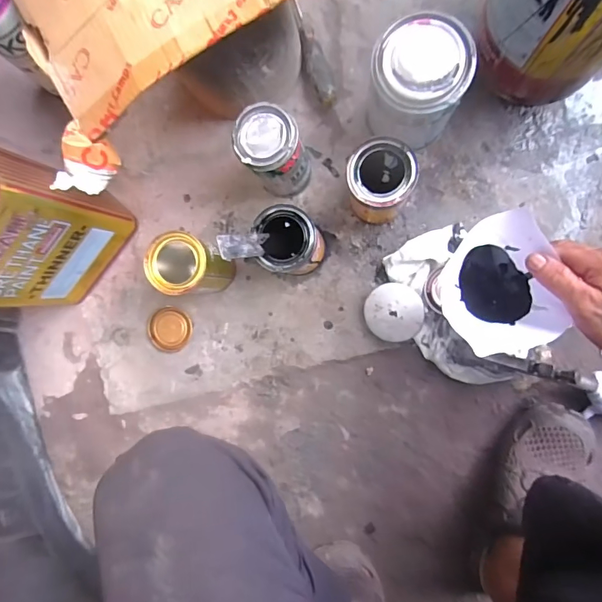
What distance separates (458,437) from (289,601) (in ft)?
1.026

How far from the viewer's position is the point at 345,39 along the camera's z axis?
0.580 m

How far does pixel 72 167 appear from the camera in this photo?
1.419 ft

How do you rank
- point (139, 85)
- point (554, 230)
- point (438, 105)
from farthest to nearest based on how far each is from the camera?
point (554, 230) → point (438, 105) → point (139, 85)

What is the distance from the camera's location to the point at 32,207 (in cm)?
43.2

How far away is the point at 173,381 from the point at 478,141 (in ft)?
1.770

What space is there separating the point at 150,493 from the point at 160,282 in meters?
0.226

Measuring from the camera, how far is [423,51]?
1.433ft

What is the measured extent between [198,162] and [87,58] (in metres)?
0.203

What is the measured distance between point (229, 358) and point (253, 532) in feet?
0.874

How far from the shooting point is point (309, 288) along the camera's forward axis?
589mm

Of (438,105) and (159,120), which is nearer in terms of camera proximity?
(438,105)

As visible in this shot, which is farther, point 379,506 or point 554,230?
point 379,506

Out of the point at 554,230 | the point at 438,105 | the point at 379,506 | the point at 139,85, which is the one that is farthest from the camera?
the point at 379,506

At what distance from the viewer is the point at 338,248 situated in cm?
58.4

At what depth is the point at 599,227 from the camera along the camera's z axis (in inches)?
21.11

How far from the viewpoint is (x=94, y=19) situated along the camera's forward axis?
406 mm

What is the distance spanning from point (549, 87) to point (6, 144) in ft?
2.520

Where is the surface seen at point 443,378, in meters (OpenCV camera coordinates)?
(0.193, 0.105, 0.577)

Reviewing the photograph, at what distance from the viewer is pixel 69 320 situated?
64.6 cm

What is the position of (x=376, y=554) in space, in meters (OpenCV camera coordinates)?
(0.107, 0.362, 0.606)

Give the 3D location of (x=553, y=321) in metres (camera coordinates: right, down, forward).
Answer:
(0.230, 0.019, 0.387)
